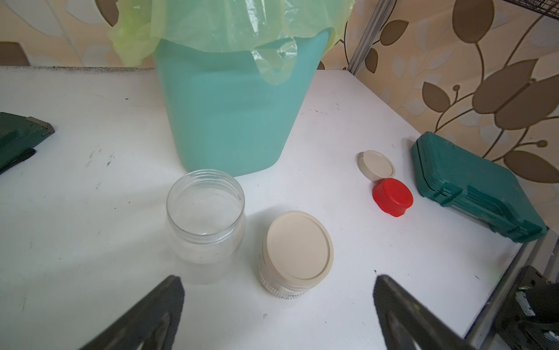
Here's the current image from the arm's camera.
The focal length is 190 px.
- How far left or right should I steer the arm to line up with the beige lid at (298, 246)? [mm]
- 22 mm right
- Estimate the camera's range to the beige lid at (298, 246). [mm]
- 217 mm
